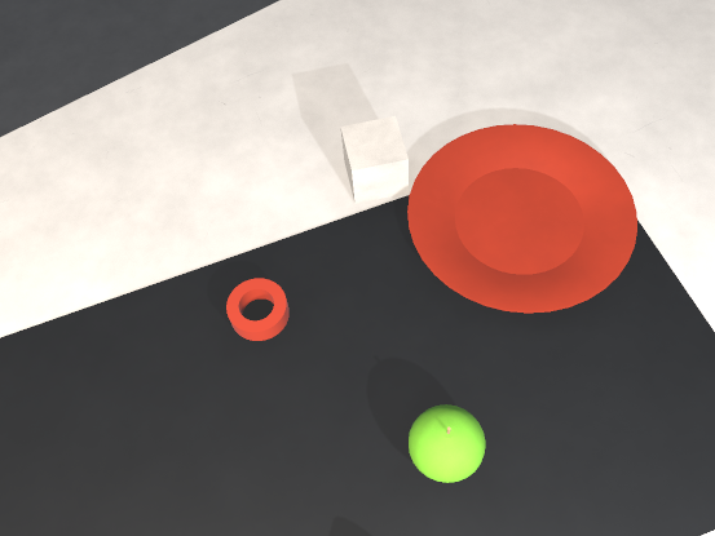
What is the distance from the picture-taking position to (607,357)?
0.664m

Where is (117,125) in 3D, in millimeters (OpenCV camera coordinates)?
(-260, -154, 827)

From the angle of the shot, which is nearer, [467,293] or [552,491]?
[552,491]

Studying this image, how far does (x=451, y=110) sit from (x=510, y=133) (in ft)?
0.242

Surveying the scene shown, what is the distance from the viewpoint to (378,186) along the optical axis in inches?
29.23

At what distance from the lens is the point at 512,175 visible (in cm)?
76.0

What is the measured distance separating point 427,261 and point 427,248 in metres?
0.015

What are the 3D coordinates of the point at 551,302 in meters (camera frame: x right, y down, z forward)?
(0.170, 0.031, 0.676)

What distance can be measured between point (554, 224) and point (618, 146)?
121mm

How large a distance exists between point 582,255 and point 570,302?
58 mm

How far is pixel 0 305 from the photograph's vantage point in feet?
2.374

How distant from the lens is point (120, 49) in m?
1.900

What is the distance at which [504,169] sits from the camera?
2.504 ft

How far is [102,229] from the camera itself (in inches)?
29.95

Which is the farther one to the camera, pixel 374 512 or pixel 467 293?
pixel 467 293

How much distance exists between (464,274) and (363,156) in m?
0.145

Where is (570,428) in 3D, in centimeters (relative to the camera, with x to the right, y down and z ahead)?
(17.7, 13.3, 63.5)

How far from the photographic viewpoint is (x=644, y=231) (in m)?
0.724

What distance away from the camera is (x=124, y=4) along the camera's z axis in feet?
6.498

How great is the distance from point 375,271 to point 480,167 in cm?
15.4
